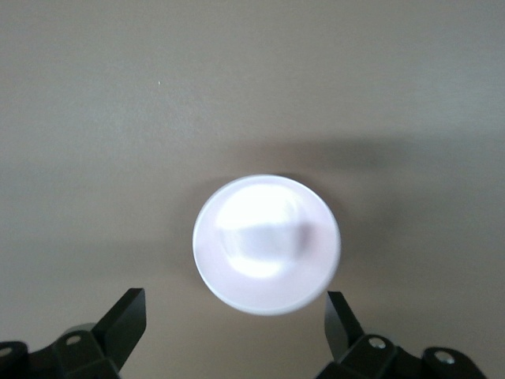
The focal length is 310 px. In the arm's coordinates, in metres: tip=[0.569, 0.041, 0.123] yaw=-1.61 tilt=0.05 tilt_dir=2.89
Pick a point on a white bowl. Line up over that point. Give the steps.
White bowl: at (267, 236)
Spot straight below the gripper: (245, 241)
Offset right in the picture ≈ 0.021 m
Offset up in the picture ≈ 0.004 m
Picture right, in the arm's axes = (cos(yaw), sin(yaw)) = (cos(-1.61), sin(-1.61)) = (-0.039, -0.999)
Picture up, in the arm's axes = (-sin(yaw), cos(yaw)) = (0.999, -0.039)
Move = offset right × picture right + offset up × picture up = 0.021 × (-0.039, -0.999) + 0.004 × (0.999, -0.039) = (0.003, -0.021) m
Target = tip + move = (0.569, 0.041) + (0.003, -0.021) = (0.572, 0.020) m
Distance to move = √(0.003² + (-0.021)²) = 0.021 m
Lined up before moving (within 0.02 m)? 0.021 ≥ 0.02, so no
